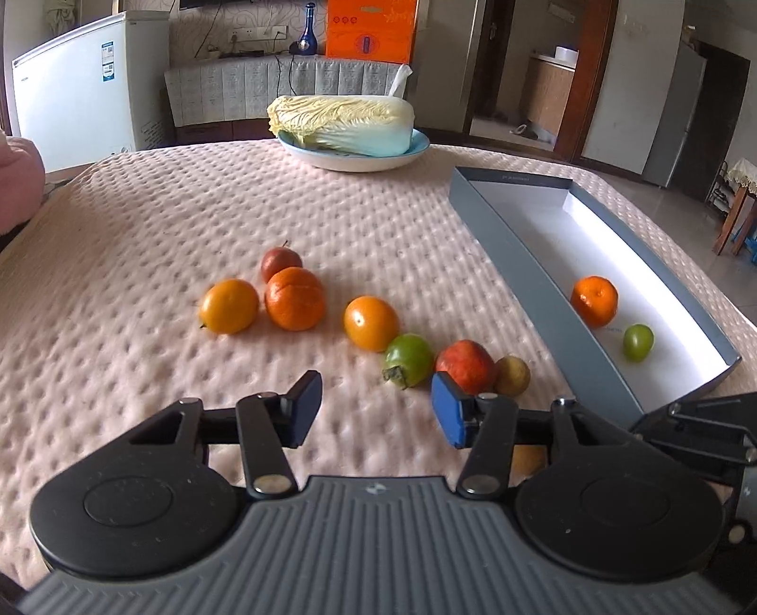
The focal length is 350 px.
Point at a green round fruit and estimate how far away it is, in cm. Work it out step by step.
Pixel: (408, 362)
Opposite edges: (405, 387), (414, 334)
Size in pixels = √((414 − 405)² + (387 − 334)²) = 54 px
Actual size ≈ 3.0 cm
Distance = focal length × actual size / size in pixels = 350 × 3.0 / 54 = 19.4 cm
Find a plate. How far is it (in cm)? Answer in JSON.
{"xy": [335, 161], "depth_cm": 37.8}
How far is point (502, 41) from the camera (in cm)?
257.5
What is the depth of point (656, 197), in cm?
228.1
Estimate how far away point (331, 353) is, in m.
0.208
